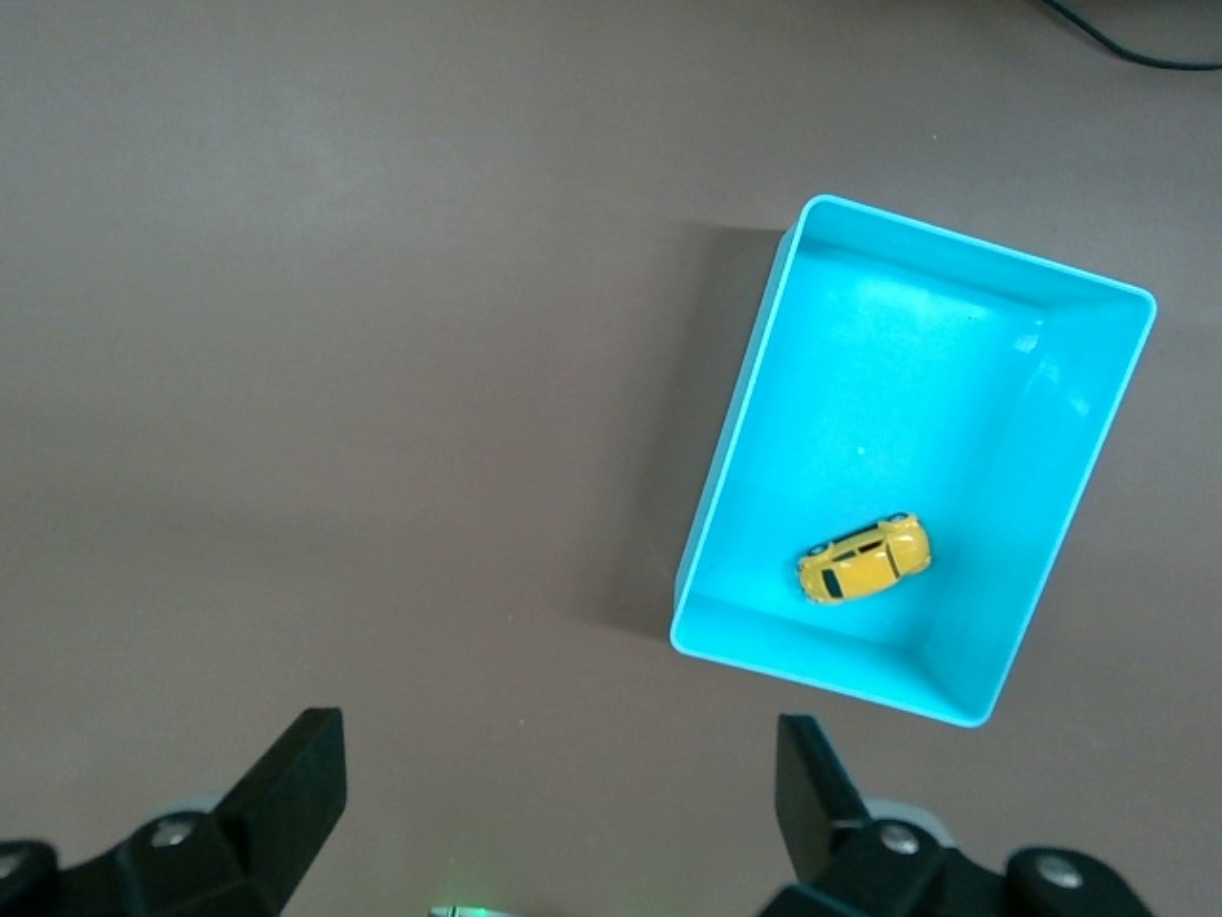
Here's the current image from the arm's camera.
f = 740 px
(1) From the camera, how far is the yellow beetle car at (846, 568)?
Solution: 23 in.
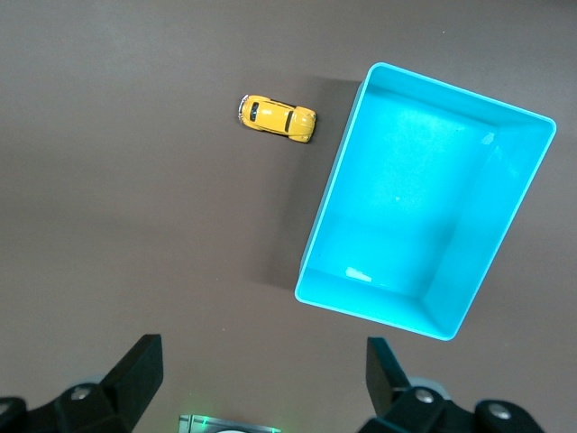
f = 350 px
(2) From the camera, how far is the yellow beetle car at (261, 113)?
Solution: 19 in.
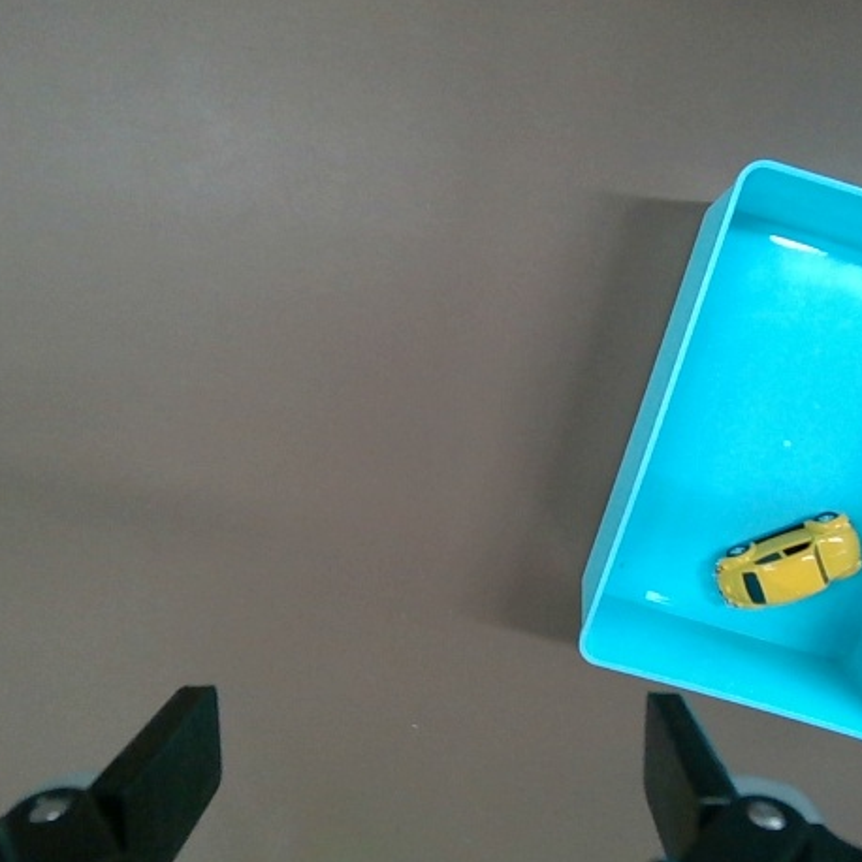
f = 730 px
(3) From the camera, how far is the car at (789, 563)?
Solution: 20 in.
